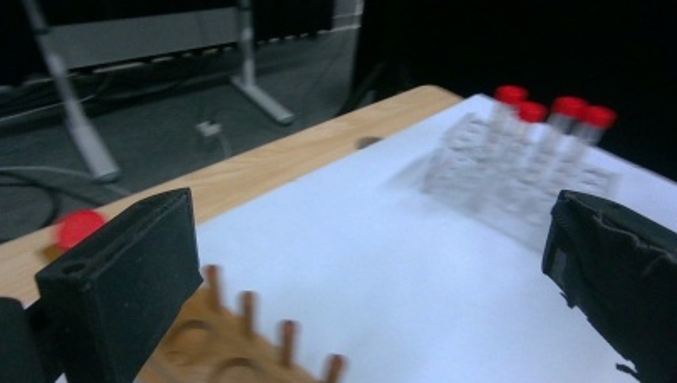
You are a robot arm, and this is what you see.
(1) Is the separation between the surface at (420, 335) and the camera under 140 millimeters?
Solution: no
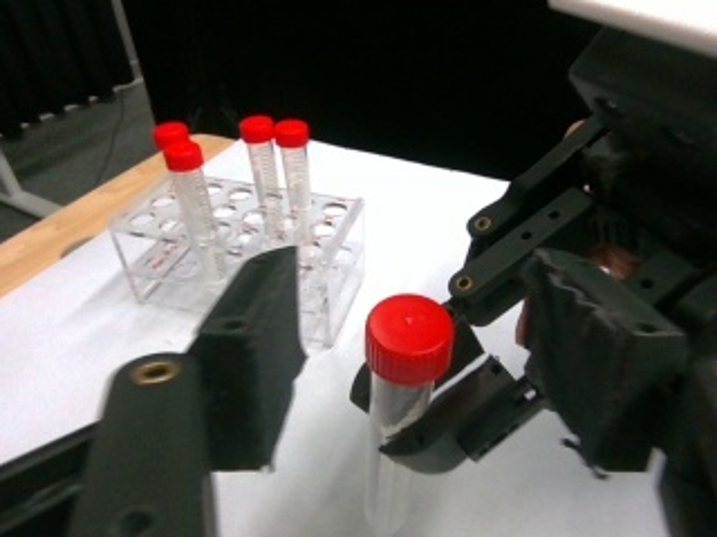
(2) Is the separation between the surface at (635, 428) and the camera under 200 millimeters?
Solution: yes
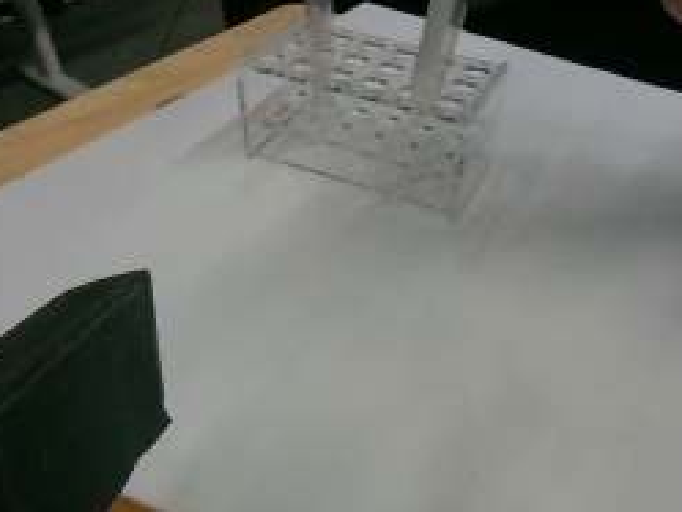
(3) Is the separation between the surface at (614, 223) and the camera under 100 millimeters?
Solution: no
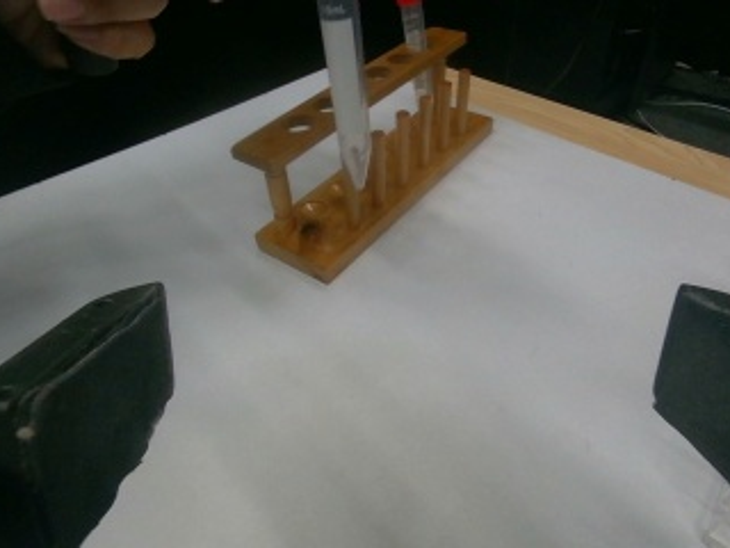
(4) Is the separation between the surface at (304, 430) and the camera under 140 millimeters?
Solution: no
